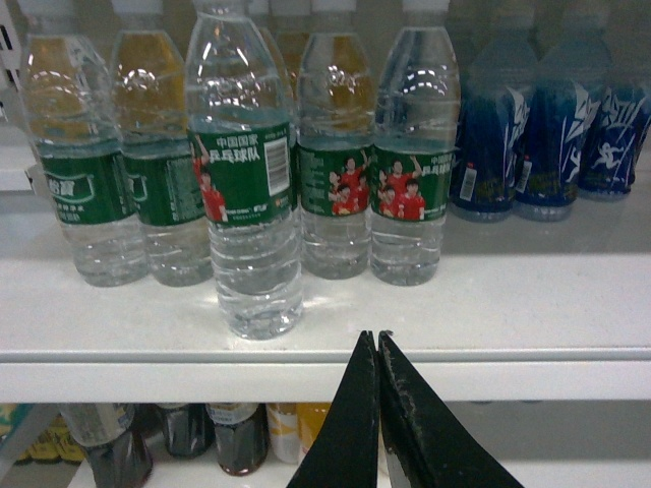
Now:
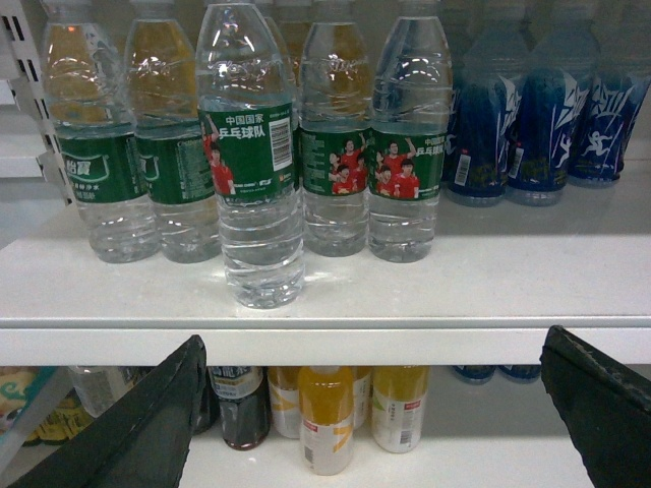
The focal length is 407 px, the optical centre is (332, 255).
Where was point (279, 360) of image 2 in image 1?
[275, 397]
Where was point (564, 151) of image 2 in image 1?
[574, 165]
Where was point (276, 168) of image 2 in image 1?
[272, 192]
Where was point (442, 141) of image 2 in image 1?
[450, 159]
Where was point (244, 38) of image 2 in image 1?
[237, 51]
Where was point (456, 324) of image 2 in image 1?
[465, 357]
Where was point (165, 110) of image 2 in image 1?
[153, 127]
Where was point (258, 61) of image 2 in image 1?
[253, 76]
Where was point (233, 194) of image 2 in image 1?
[225, 221]
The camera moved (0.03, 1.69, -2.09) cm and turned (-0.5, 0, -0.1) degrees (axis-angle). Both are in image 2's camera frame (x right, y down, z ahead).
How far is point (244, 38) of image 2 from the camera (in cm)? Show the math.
Same point in image 1: (237, 51)
Lens distortion: small
Corrected for the turn = (237, 51) rotated by (0.5, 0, 0.1) degrees = (237, 46)
Shift in y = 46 - 38 = 8 px, too small to triangulate
Depth by eye ~ 23.3 cm
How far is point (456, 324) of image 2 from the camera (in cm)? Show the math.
Same point in image 1: (465, 357)
Lens distortion: small
Corrected for the turn = (465, 357) rotated by (0.5, 0, 0.1) degrees = (465, 353)
Shift in y = 353 - 324 = 29 px
Pixels from centre = 353 - 255 = 98 px
Depth = (focal length * move down - pixels from centre * move ahead) / shift = (407 * 1.69 - 98 * (-2.09)) / 29 = (687.83 - (-204.82)) / 29 = 892.65 / 29 = 30.8 cm
